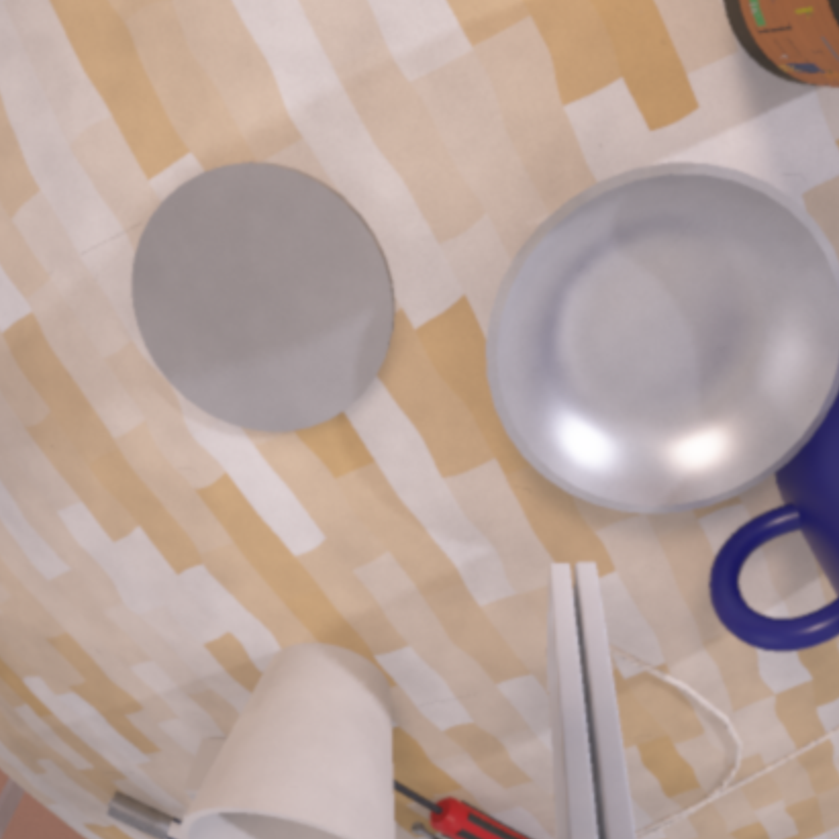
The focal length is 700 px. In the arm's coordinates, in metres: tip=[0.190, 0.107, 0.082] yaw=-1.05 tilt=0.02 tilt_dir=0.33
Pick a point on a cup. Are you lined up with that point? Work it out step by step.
Cup: pixel (309, 776)
Spot straight below the gripper: (544, 388)
Offset right in the image ≈ -0.078 m
Offset up in the image ≈ -0.113 m
Image right, in the arm's axes = (cos(yaw), sin(yaw)) = (cos(-1.05), sin(-1.05)) = (0.498, -0.867)
Image up, in the arm's axes = (-sin(yaw), cos(yaw)) = (0.867, 0.498)
Move = offset right · image right + offset up · image up = -0.078 · (0.498, -0.867) + (-0.113) · (0.867, 0.498) = (-0.137, 0.011) m
New position = tip + move = (0.190, 0.107) + (-0.137, 0.011) = (0.053, 0.118) m
Length of the move = √((-0.137)² + 0.011²) = 0.137 m
Lined up (within 0.02 m)? 0.137 ≥ 0.02, so no
